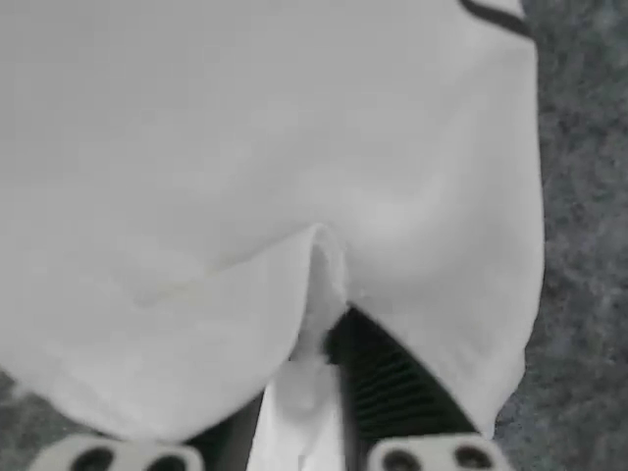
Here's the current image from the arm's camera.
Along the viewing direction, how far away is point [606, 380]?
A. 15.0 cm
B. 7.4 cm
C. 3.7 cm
A. 15.0 cm

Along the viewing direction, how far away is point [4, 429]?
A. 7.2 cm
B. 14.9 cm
B. 14.9 cm

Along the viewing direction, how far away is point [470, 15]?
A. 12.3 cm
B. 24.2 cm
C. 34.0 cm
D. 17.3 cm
A. 12.3 cm

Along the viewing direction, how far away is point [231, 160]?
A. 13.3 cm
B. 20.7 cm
A. 13.3 cm

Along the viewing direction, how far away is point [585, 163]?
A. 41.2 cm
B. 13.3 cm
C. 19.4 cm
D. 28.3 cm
B. 13.3 cm

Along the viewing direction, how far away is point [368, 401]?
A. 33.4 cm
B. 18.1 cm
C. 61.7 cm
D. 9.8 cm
D. 9.8 cm

